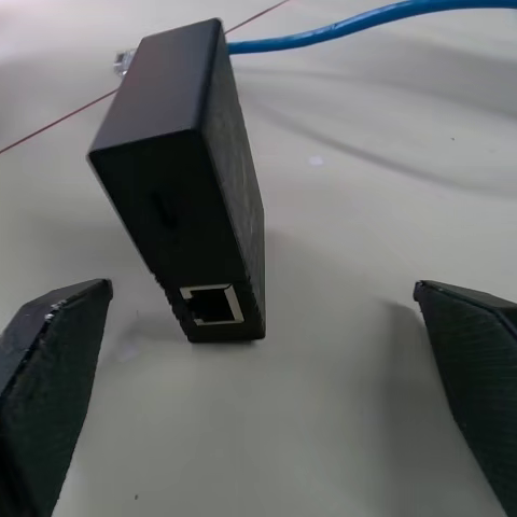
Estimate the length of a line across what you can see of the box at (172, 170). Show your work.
Physical size ≈ 6.8 cm
Opposite edges: (143, 38), (211, 342)
Size in the image = √((211 − 143)² + (342 − 38)²) = 312 px
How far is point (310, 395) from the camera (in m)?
0.092
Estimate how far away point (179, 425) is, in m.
0.090
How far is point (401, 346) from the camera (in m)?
0.099
